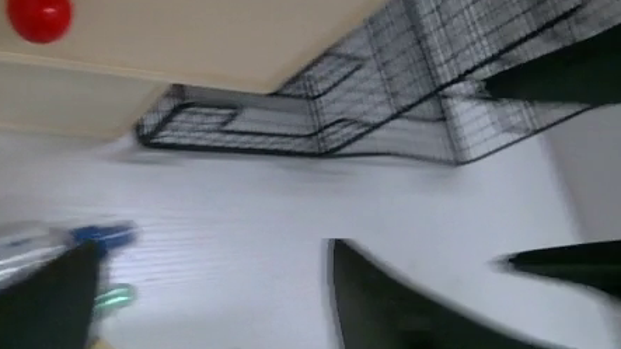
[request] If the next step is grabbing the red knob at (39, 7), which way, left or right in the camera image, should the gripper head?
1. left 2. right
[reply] 1.
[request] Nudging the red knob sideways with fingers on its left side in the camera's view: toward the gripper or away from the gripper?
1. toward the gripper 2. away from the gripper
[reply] 1.
